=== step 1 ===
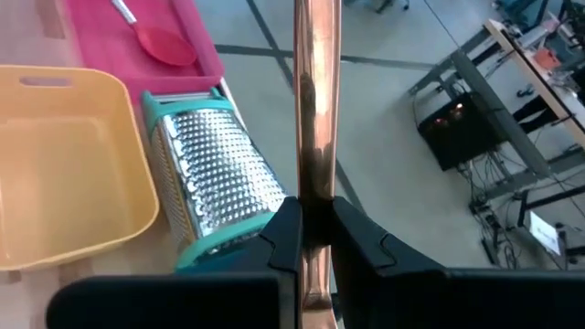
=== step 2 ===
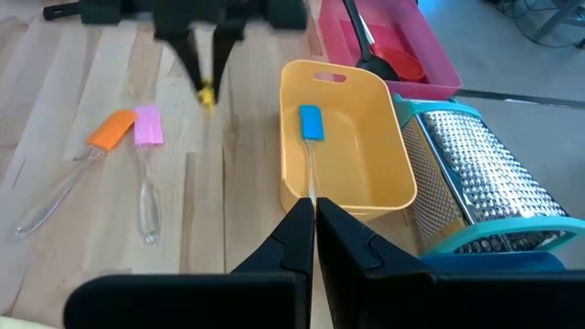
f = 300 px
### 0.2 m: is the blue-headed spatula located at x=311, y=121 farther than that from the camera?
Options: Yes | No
Yes

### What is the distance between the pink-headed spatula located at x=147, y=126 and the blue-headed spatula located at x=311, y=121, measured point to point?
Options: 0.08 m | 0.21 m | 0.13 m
0.21 m

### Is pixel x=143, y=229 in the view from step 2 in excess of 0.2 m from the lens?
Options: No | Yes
Yes

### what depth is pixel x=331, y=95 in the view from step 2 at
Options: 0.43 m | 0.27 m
0.43 m

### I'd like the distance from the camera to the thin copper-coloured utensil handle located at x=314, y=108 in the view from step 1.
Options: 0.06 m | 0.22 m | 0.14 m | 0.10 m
0.10 m

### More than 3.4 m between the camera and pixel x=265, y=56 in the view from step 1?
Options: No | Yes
No

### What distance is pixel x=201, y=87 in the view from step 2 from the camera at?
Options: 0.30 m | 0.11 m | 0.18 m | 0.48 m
0.30 m

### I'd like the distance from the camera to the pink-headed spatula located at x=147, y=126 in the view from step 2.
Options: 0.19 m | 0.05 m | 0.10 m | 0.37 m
0.37 m

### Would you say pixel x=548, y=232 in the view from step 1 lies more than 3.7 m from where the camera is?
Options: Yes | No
No

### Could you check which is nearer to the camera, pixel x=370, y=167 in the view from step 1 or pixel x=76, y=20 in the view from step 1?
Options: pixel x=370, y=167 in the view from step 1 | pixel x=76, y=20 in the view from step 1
pixel x=76, y=20 in the view from step 1

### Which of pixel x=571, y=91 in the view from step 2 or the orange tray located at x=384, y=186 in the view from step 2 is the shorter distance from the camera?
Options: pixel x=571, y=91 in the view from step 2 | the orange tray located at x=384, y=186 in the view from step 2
the orange tray located at x=384, y=186 in the view from step 2

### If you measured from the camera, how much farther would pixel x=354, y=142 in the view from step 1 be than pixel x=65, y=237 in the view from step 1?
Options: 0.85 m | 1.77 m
1.77 m

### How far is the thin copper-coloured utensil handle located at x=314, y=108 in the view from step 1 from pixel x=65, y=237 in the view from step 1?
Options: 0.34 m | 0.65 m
0.34 m

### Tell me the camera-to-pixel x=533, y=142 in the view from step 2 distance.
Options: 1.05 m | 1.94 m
1.94 m

